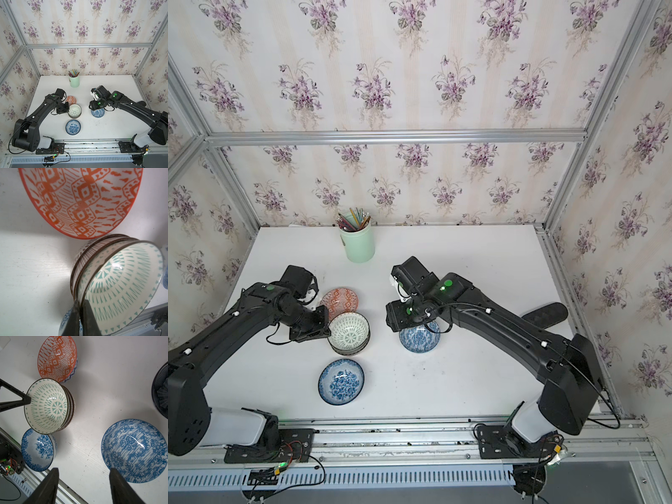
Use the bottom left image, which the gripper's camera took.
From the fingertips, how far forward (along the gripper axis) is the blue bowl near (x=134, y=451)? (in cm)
About 10.6 centimeters.
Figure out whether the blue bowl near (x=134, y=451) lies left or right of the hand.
Right.
